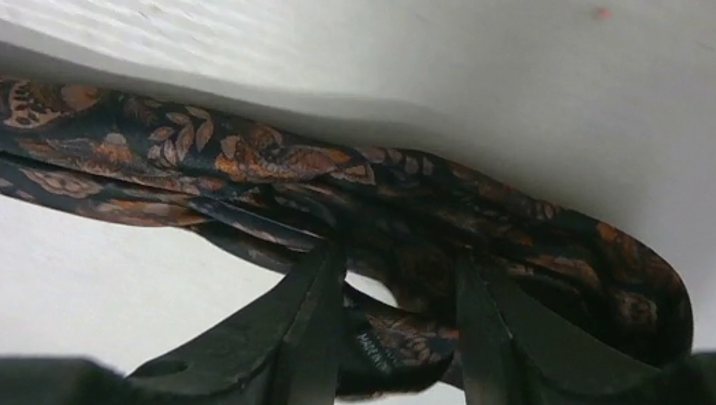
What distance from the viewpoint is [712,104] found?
11.3cm

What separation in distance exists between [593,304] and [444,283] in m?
0.037

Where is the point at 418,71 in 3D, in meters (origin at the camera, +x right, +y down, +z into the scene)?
(0.013, -0.027, 0.121)

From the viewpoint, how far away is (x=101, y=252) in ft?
0.663

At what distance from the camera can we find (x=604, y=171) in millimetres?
133

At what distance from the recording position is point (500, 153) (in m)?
0.135

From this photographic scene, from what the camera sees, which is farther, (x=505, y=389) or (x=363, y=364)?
(x=363, y=364)

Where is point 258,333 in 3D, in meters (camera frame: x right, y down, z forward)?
(-0.014, 0.019, 0.090)

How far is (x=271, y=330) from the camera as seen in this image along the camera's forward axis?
9.1cm

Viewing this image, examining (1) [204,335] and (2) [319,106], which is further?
(2) [319,106]

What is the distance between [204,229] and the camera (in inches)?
6.08

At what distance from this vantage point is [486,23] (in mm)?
109

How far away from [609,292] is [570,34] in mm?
65

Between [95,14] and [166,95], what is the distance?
0.022 metres

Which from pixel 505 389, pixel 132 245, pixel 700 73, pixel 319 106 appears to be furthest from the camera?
pixel 132 245

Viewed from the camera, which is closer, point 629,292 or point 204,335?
point 204,335

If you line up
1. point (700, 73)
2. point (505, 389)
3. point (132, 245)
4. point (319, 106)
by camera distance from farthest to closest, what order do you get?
1. point (132, 245)
2. point (319, 106)
3. point (700, 73)
4. point (505, 389)

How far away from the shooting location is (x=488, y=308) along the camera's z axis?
0.326 feet

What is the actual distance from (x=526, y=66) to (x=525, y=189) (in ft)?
0.124

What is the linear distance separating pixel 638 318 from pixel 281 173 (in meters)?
0.092

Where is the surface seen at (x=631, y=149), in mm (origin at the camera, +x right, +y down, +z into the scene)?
(61, -12, 127)

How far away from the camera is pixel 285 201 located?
0.145 metres

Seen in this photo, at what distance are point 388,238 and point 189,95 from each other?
0.056 meters
